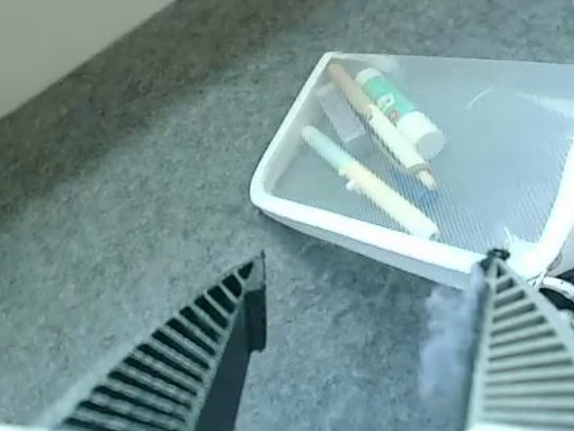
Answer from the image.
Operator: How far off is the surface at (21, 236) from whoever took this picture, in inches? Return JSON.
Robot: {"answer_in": 18}
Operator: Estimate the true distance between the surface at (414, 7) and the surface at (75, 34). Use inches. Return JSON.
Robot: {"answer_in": 11}
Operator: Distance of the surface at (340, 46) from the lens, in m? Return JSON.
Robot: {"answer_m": 0.42}
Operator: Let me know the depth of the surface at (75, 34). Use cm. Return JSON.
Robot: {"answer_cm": 48}
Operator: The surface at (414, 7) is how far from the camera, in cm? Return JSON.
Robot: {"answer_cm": 41}
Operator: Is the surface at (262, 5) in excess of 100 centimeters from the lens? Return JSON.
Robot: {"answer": false}
